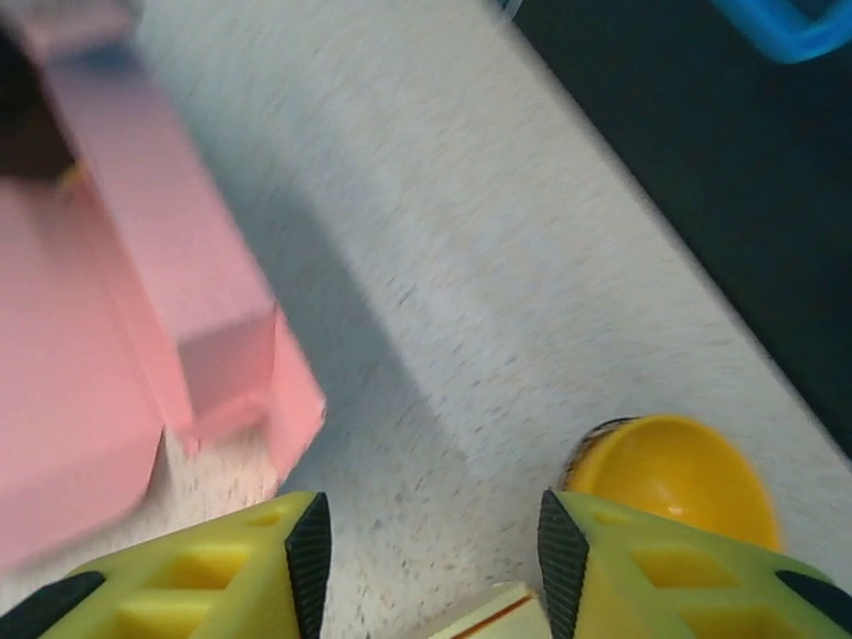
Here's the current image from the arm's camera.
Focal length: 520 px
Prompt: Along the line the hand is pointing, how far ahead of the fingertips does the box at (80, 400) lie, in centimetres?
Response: about 13.5 centimetres

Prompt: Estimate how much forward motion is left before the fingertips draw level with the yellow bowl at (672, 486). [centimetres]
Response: about 14.0 centimetres

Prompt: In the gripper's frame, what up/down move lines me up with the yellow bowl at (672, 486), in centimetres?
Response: down: 12.5 centimetres

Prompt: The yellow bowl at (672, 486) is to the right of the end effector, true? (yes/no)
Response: yes

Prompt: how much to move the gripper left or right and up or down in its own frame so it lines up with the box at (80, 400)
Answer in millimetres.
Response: left: 167 millimetres / down: 68 millimetres

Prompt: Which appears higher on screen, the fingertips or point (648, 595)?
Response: the fingertips

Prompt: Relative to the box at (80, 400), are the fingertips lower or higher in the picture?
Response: lower

